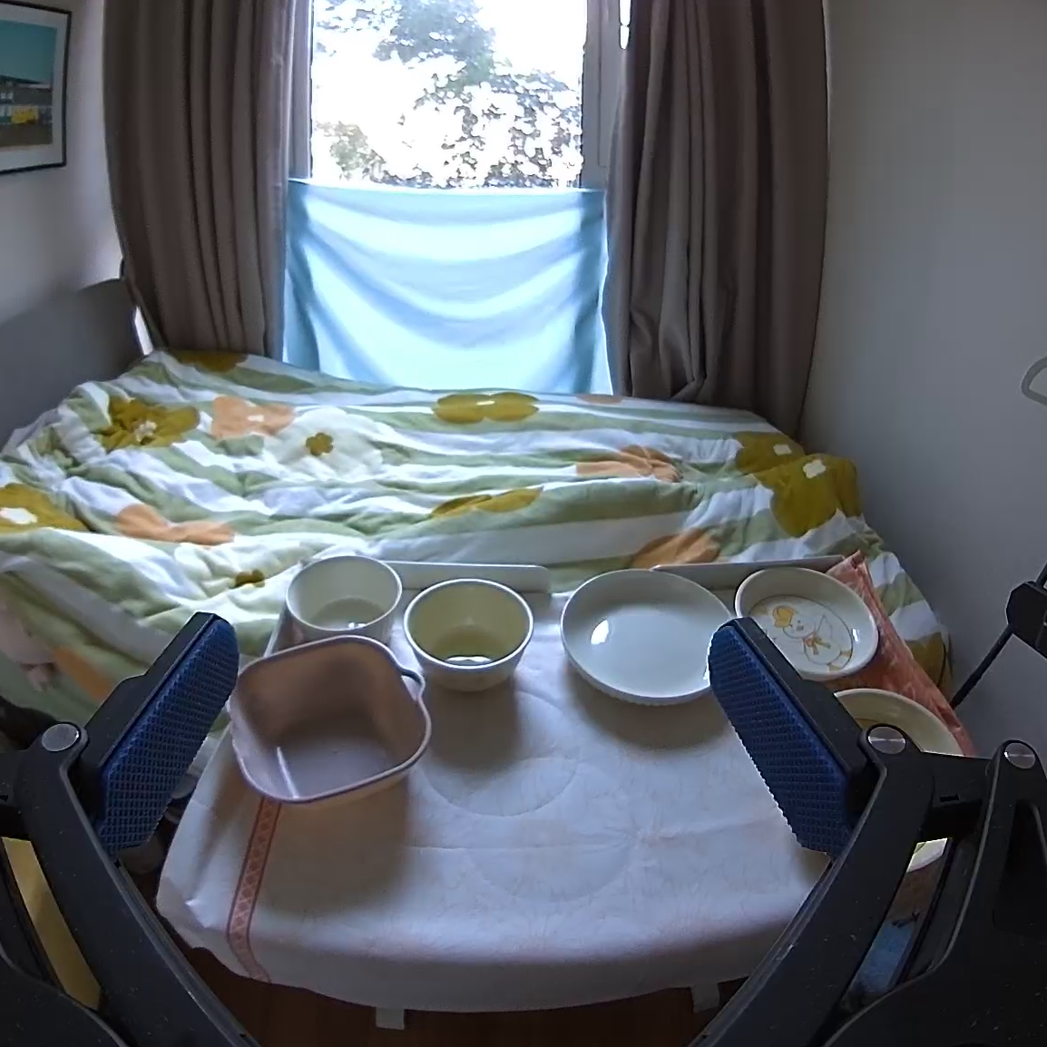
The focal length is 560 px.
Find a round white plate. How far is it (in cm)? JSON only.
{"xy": [635, 631], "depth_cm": 53.8}
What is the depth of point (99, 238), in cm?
134.7
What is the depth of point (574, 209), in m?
1.555
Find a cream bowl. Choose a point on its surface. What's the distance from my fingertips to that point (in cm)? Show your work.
Where the fingertips would meet: pixel (475, 605), depth ≈ 13.1 cm
Cream bowl: pixel (468, 631), depth ≈ 52.2 cm
Forward = object depth - fingertip depth = 52.2 - 13.1 = 39.1 cm
Right of the fingertips ≈ -0.7 cm
Down from the fingertips ≈ 13.2 cm
Straight-line distance = √(forward² + right² + down²) = √(39.1² + (-0.7)² + 13.2²) = 41.3 cm
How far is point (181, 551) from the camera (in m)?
0.793
